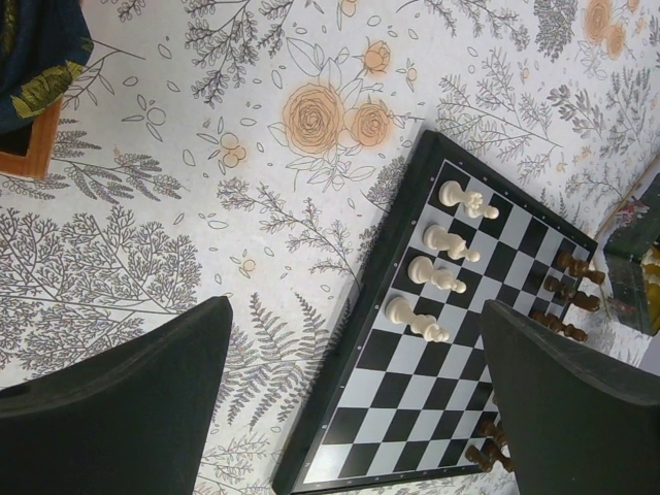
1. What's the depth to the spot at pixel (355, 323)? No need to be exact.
About 31 cm.
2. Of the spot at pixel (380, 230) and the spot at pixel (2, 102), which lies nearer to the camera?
The spot at pixel (2, 102).
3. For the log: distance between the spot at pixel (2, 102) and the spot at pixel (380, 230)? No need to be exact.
About 22 cm.
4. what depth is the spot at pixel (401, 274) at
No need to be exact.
About 31 cm.
